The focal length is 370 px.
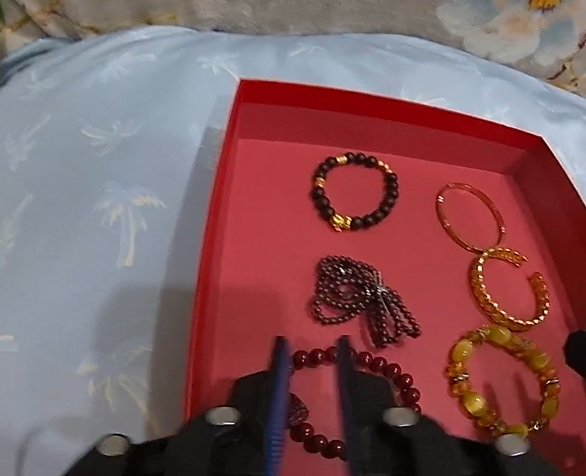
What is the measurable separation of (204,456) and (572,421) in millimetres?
214

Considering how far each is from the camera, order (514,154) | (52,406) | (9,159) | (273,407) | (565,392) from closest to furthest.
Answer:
(273,407) → (52,406) → (565,392) → (9,159) → (514,154)

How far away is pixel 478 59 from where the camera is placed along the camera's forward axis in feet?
1.191

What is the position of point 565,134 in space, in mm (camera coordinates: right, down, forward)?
(287, -114, 299)

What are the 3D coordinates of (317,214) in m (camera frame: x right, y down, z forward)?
(0.015, -0.014, 0.219)

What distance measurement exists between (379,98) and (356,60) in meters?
0.112

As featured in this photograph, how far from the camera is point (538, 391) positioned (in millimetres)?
161

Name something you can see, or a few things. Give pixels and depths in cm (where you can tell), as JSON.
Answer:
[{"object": "blue cloth", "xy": [14, 251], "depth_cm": 17.1}, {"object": "thin gold bangle", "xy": [469, 216]}, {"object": "red tray", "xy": [567, 224], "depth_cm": 21.1}, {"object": "yellow bead bracelet", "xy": [502, 382]}, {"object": "black-and-gold bracelet", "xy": [353, 192]}, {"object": "gold cuff", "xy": [508, 293], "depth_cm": 20.2}]

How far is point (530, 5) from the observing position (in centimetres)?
29.6

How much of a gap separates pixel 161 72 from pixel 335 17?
21.1 centimetres

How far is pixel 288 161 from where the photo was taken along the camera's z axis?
9.54 inches

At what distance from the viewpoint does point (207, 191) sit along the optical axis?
8.51 inches

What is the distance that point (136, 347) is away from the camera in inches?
6.13

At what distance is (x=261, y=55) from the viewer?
30.3cm

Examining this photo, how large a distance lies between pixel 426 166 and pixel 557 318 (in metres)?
0.148

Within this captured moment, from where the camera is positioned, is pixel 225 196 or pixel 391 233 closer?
pixel 225 196

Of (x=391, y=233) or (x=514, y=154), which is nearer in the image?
(x=391, y=233)

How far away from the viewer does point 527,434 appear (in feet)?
0.472
